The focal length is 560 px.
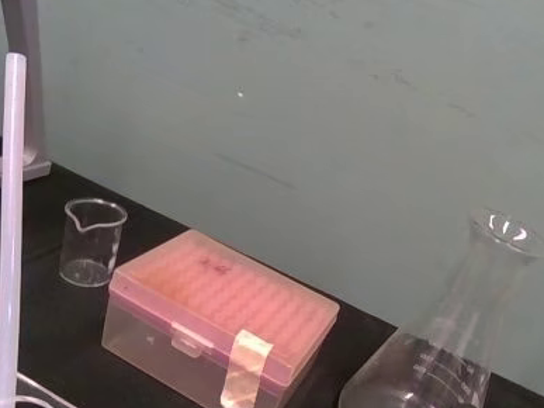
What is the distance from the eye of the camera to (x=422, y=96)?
2.096 ft

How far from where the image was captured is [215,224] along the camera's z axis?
794mm

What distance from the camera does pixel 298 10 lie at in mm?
668

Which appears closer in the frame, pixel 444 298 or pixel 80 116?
pixel 444 298

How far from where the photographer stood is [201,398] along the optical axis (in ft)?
1.01

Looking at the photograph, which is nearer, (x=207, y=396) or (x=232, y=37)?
(x=207, y=396)

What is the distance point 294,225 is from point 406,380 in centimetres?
46.1

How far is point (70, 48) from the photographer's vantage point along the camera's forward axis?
0.81 meters

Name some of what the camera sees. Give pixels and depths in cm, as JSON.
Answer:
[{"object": "stirring rod", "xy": [10, 279], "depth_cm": 19.1}]

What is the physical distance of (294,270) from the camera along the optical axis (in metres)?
0.77

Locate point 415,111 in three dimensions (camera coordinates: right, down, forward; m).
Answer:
(0.169, -0.108, 0.646)

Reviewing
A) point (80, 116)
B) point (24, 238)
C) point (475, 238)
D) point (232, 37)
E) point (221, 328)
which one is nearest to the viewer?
point (475, 238)

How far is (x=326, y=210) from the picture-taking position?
72.3 centimetres

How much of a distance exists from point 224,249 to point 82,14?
556 mm

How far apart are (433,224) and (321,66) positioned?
23.6 centimetres

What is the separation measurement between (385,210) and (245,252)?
0.21m

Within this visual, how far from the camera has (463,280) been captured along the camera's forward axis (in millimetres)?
278

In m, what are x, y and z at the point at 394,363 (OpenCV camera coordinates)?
(0.068, 0.089, 0.300)
